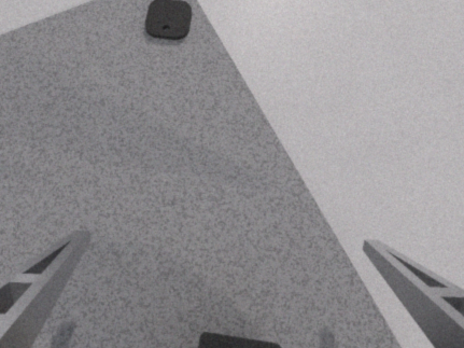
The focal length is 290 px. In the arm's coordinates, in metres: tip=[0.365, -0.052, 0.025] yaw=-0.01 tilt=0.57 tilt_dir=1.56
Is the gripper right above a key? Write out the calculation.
Key: pixel (169, 12)
Spot straight below the gripper: (221, 239)
Gap right in the image ≈ -0.029 m
Gap up in the image ≈ 0.118 m
Image right, in the arm's axes = (cos(yaw), sin(yaw)) = (cos(-0.01), sin(-0.01)) = (1.000, -0.010)
Image up, in the arm's axes = (-sin(yaw), cos(yaw)) = (0.010, 1.000)
Move = gap right * image right + gap up * image up = -0.029 * (1.000, -0.010) + 0.118 * (0.010, 1.000) = (-0.028, 0.118) m
Target = tip + move = (0.365, -0.052) + (-0.028, 0.118) = (0.337, 0.066) m
Length of the move = sqrt((-0.028)^2 + 0.118^2) = 0.121 m
Lined up (within 0.02 m)? 0.121 >= 0.02, so no
